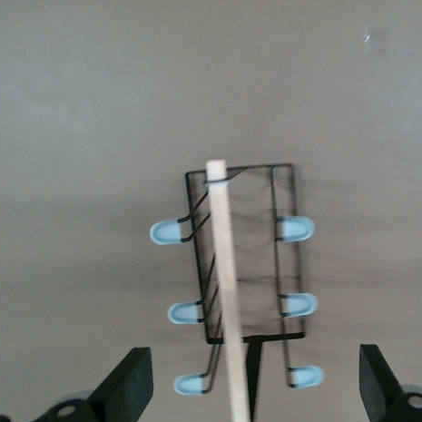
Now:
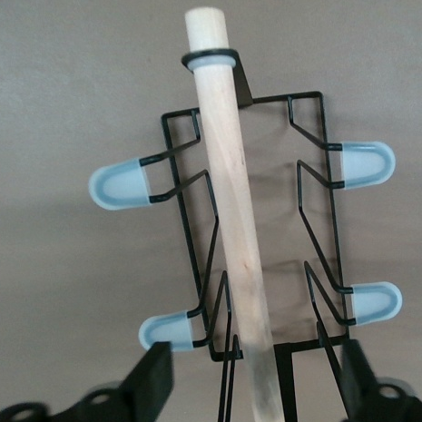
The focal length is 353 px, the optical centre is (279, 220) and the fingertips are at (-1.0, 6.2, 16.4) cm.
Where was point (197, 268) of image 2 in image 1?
[201, 276]
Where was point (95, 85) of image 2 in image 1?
[142, 149]
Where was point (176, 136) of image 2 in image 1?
[194, 186]
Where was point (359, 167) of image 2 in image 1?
[292, 230]
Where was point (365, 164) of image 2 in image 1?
[295, 229]
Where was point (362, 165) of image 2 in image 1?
[293, 229]
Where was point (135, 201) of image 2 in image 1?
[173, 240]
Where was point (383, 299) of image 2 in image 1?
[304, 303]
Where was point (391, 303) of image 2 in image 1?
[308, 306]
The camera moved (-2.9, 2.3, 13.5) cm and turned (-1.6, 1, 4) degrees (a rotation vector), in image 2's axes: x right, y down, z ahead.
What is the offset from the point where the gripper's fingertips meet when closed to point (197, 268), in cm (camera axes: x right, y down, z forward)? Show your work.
Match in image 1: (201, 276)
Lens distortion: small
Corrected for the turn = (201, 276) rotated by (1.6, -1, -4) degrees = (199, 272)
Disparity in y = 272 - 268 = 4 px, too small to triangulate
Estimated depth ≈ 31.8 cm
Right of the camera = (x - centre x) * depth / focal length = (197 - 279) * 31.8 / 353 = -7.4 cm
Down from the camera = (y - centre y) * depth / focal length = (268 - 220) * 31.8 / 353 = 4.3 cm
Offset = (right, down, depth) - fingertips = (-7.4, 4.3, 31.8) - (-1.0, 6.2, 16.4) = (-6.4, -1.9, 15.4) cm
Is that point where the fingertips would close? no
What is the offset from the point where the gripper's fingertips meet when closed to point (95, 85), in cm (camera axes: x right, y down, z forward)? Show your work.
Match in image 1: (142, 149)
Lens distortion: small
Corrected for the turn = (142, 149) rotated by (1.6, -1, -4) degrees = (129, 148)
Disparity in y = 148 - 85 = 63 px
Pixels from centre = 148 - 220 = -72 px
Depth = (focal length * move down - pixels from centre * move ahead) / disparity = (353 * 2.3 - (-72) * 13.5) / 63 = (811.9 - (-972)) / 63 = 1783.9 / 63 = 28.3 cm
Right of the camera ≈ -14.9 cm
Down from the camera ≈ -10.9 cm
Offset = (right, down, depth) - fingertips = (-14.9, -10.9, 28.3) - (-1.0, 6.2, 16.4) = (-13.9, -17.1, 11.9) cm
Is that point where the fingertips would close? no
